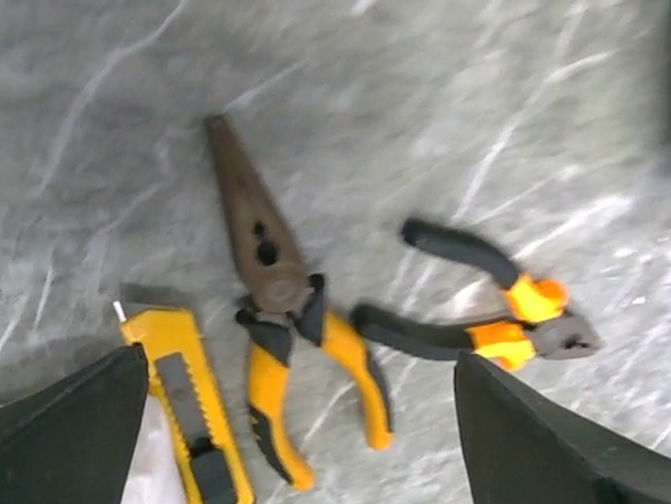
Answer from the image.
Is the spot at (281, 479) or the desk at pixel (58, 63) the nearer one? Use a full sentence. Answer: Of the spot at (281, 479) and the desk at pixel (58, 63), nearest the camera position is the desk at pixel (58, 63).
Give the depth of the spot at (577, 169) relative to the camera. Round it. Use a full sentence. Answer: Relative to the camera, the spot at (577, 169) sits at a depth of 0.26 m.
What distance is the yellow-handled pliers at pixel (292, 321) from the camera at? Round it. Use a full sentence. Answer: The estimated depth of the yellow-handled pliers at pixel (292, 321) from the camera is 0.22 m.
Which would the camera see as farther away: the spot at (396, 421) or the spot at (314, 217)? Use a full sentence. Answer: Between the spot at (396, 421) and the spot at (314, 217), the more distant from the lens is the spot at (396, 421).
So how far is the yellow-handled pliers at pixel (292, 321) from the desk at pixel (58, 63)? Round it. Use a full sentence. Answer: In the real scene, the yellow-handled pliers at pixel (292, 321) and the desk at pixel (58, 63) are separated by 0.11 m, point to point.
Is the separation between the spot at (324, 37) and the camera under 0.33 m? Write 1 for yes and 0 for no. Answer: 1
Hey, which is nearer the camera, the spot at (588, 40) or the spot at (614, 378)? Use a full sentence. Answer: Of the spot at (588, 40) and the spot at (614, 378), the shallower in depth is the spot at (588, 40).
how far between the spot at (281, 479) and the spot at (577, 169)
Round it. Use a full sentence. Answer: The segment joining the spot at (281, 479) and the spot at (577, 169) has a length of 0.18 m.
